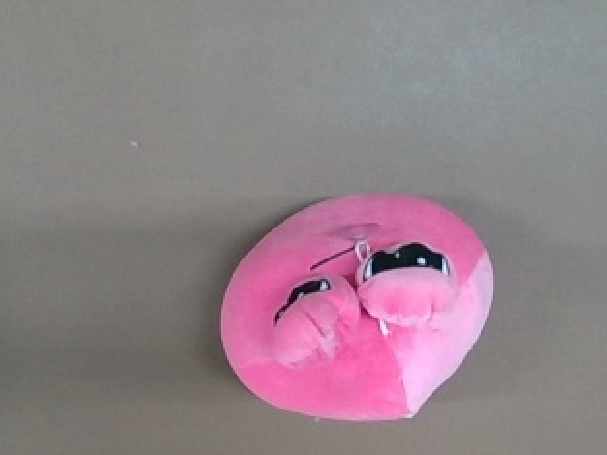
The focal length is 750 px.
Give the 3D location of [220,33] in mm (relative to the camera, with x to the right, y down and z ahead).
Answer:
(-61, -142, 566)

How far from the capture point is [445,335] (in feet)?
1.446

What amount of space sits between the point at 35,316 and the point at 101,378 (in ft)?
0.237

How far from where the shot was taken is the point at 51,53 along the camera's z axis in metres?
0.573

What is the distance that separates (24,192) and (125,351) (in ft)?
0.482

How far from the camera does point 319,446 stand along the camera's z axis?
0.606 metres

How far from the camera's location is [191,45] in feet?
1.864

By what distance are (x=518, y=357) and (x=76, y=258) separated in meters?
0.359

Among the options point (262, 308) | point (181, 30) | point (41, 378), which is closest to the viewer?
point (262, 308)

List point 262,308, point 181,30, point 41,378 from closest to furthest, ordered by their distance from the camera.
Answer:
point 262,308 < point 181,30 < point 41,378

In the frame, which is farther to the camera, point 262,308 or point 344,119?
point 344,119

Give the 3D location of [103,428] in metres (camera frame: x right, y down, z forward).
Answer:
(-0.165, 0.167, 0.611)

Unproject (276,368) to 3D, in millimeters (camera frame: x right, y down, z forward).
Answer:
(-17, 89, 466)

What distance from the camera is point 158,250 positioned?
1.935 feet

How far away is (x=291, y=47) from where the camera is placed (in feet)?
1.856

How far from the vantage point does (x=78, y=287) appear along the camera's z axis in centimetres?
59.6

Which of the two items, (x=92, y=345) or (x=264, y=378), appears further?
(x=92, y=345)

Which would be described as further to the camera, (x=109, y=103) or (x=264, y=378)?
(x=109, y=103)

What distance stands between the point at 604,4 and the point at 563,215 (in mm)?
156

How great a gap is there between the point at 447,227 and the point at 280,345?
16.7 centimetres

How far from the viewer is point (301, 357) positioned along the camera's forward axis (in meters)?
0.419

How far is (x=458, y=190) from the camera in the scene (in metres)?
0.574

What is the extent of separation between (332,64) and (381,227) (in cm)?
14.2
